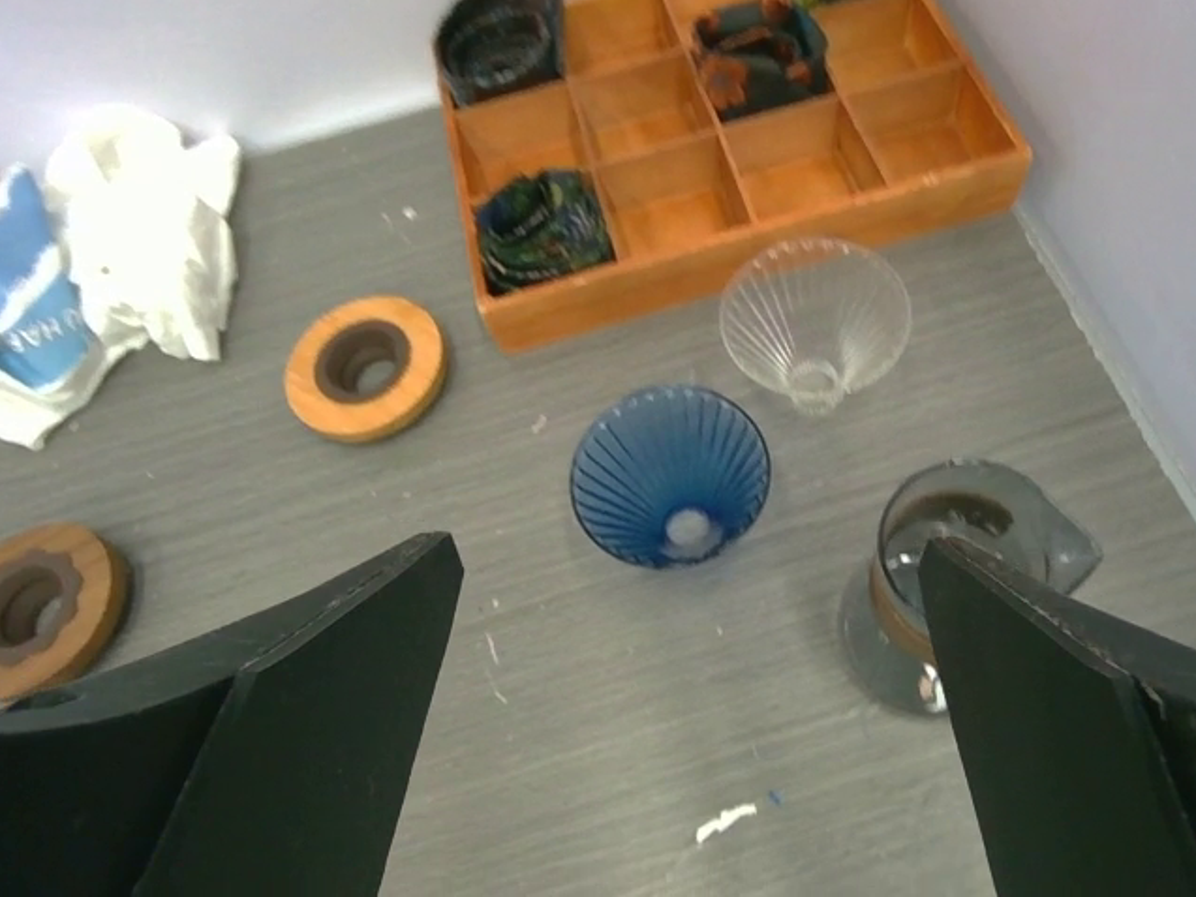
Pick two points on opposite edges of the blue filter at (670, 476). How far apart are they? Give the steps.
Actual size ~ 9.5 cm
Endpoints: (571, 476), (768, 476)
Size in the image = 768 - 571 = 197 px
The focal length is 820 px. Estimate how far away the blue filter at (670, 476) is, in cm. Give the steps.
Depth = focal length * actual size / size in the image = 820 * 9.5 / 197 = 39.5 cm
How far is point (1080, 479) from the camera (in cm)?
44.5
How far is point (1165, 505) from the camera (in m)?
0.434
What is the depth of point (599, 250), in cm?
48.6
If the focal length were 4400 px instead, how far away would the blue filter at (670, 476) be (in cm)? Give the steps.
Depth = focal length * actual size / size in the image = 4400 * 9.5 / 197 = 212.2 cm
